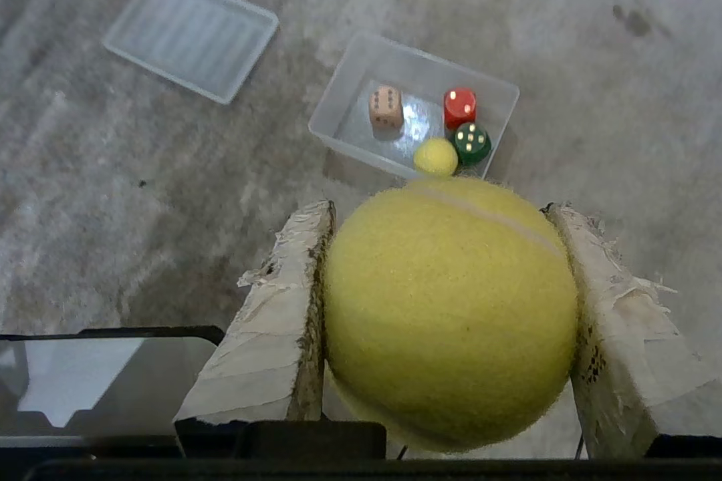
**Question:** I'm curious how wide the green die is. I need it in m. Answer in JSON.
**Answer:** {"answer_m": 0.051}

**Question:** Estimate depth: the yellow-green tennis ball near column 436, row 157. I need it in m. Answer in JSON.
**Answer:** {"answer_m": 0.612}

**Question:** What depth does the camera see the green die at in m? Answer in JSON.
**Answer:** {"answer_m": 0.618}

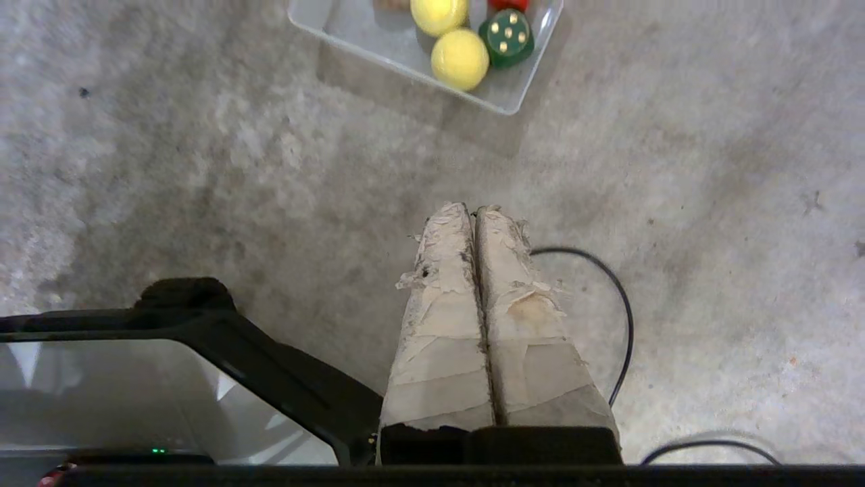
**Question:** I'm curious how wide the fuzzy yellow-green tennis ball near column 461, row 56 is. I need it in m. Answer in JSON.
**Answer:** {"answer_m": 0.062}

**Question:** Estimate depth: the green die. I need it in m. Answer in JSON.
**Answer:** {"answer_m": 0.460}

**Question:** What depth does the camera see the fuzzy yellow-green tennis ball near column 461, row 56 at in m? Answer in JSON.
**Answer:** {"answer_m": 0.461}

